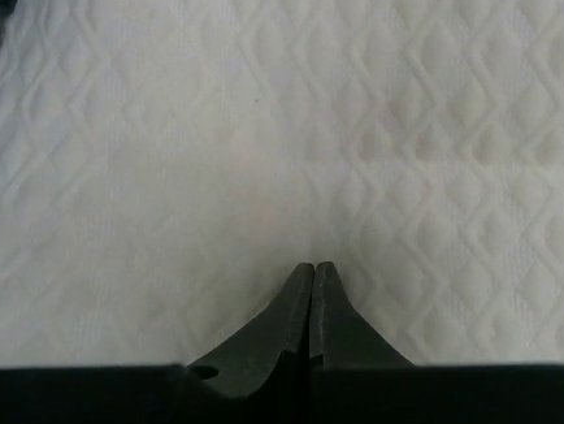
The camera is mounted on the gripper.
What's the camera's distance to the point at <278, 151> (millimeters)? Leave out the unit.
154
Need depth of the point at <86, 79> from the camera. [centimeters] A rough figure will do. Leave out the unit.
17
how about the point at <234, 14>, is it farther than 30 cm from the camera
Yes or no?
No.
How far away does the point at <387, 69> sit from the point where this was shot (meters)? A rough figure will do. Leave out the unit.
0.14
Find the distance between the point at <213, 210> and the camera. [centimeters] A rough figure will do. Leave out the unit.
16
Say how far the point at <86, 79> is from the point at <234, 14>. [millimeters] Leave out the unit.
51
